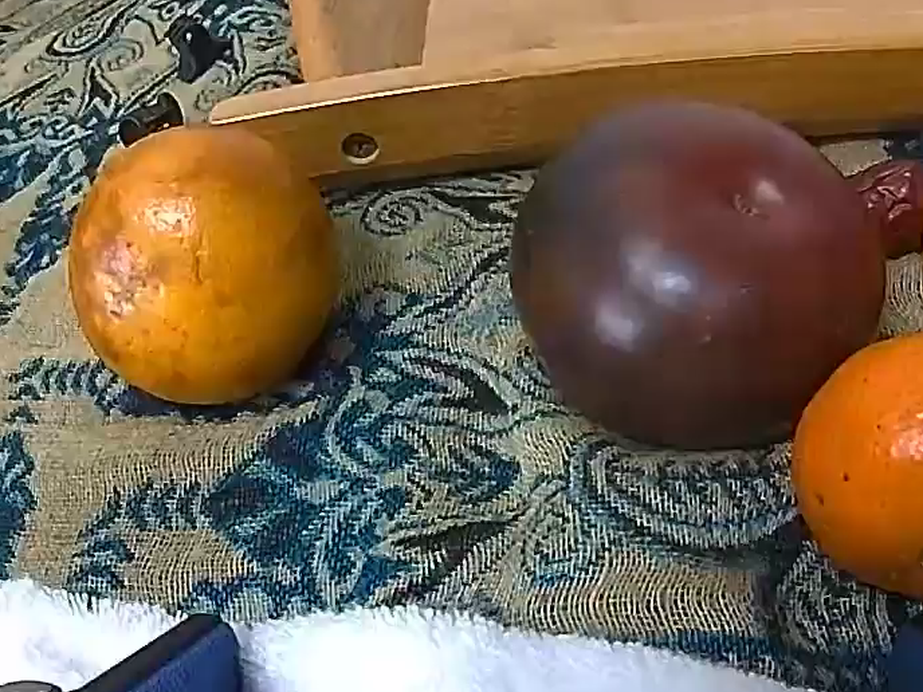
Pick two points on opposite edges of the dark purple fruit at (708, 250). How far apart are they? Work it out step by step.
Physical size ≈ 6.2 cm
Edges: (573, 408), (804, 139)
Size in the image = √((804 - 573)² + (408 - 139)²) = 355 px
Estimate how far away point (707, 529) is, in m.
0.158
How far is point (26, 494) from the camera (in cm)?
18.1
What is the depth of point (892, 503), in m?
0.137
